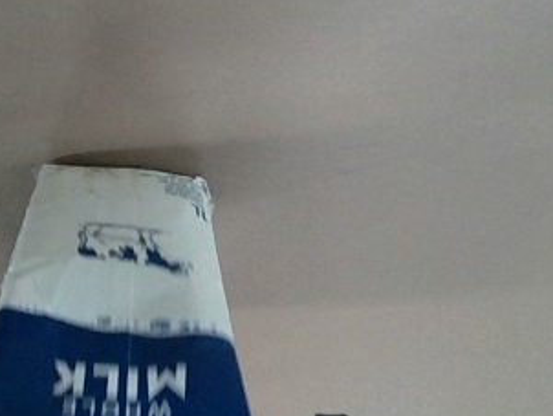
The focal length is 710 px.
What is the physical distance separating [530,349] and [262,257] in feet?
0.48

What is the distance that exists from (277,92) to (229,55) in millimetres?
25

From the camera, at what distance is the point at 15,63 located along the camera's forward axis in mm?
270

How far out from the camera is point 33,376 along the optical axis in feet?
0.62

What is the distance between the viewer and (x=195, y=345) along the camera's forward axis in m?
0.21

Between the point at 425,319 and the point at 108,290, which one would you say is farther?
the point at 425,319

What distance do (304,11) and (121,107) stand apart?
83mm

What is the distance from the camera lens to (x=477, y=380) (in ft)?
1.26

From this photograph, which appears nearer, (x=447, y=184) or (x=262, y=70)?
(x=262, y=70)

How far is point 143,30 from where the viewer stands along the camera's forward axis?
272 millimetres

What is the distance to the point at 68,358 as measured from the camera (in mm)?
194

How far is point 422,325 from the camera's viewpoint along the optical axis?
1.185ft

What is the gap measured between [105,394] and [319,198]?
6.16 inches

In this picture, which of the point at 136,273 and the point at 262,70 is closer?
the point at 136,273

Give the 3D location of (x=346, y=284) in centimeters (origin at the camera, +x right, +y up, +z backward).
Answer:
(3.2, -3.6, -34.4)

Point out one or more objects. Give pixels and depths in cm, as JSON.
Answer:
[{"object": "milk", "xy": [118, 358], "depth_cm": 19.7}]

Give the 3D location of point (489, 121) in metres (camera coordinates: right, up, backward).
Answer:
(0.088, 0.036, -0.311)

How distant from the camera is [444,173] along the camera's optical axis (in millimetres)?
321
